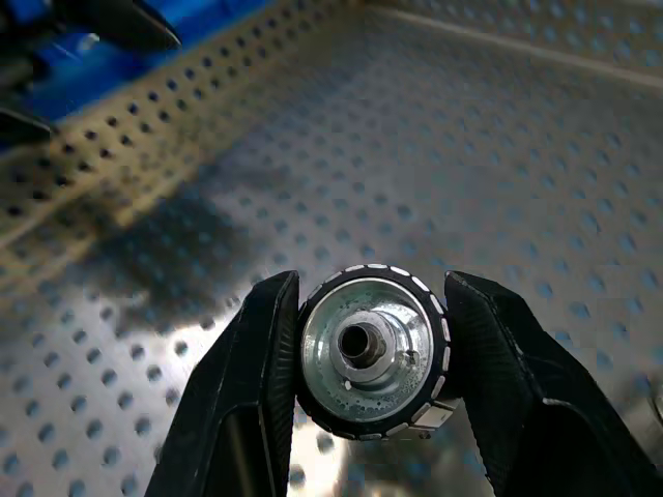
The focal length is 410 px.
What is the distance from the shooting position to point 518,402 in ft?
0.210

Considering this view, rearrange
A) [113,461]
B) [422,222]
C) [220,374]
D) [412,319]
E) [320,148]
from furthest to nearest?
[320,148] > [422,222] > [113,461] > [412,319] > [220,374]

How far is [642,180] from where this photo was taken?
0.196m

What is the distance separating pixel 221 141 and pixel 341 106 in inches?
3.23

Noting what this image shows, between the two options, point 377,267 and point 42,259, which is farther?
point 42,259

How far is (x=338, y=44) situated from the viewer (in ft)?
1.019

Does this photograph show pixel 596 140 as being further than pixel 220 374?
Yes

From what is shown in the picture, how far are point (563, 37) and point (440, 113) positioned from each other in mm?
98

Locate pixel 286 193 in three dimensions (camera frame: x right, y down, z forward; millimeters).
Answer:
(-21, -32, 231)

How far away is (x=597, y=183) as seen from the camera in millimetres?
200

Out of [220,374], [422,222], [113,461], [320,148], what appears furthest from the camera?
[320,148]

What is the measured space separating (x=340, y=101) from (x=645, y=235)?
0.611 ft

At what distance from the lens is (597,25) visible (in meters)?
0.241

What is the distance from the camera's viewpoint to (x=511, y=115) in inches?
9.30

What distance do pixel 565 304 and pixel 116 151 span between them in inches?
10.53

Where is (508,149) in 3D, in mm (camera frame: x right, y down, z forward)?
(102, -56, 222)

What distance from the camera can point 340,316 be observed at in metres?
0.093

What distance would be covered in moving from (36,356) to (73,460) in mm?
57

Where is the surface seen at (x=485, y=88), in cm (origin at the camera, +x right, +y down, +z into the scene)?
(10.2, -10.2, 25.4)

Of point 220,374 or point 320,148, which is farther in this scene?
point 320,148

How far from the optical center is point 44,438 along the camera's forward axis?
169mm

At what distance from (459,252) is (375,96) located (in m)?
0.131

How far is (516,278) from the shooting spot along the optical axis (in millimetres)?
180
